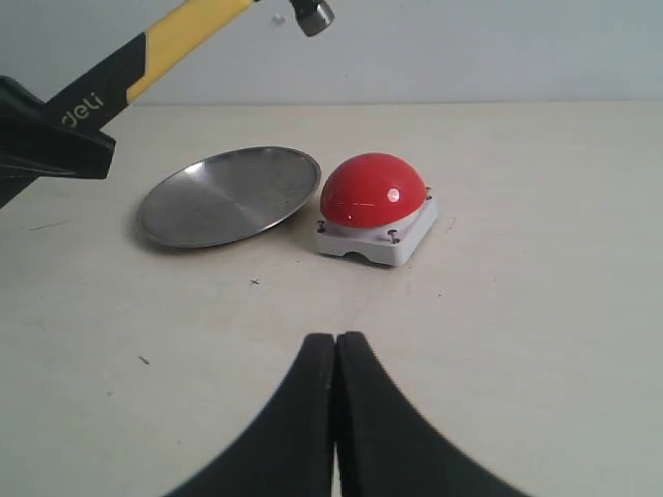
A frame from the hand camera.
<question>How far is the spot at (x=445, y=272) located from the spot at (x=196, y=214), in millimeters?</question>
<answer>I'd say 286 millimeters.</answer>
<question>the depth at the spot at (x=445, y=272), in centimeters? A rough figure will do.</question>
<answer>41 centimeters, roughly.</answer>
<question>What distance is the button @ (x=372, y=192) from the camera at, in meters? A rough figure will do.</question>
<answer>Estimated at 0.41 meters.</answer>
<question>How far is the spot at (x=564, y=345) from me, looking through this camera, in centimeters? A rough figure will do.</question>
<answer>About 33 centimeters from the camera.</answer>
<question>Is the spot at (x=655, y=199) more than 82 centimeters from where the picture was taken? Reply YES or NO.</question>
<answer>NO</answer>
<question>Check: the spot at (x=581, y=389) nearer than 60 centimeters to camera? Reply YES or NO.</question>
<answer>YES</answer>
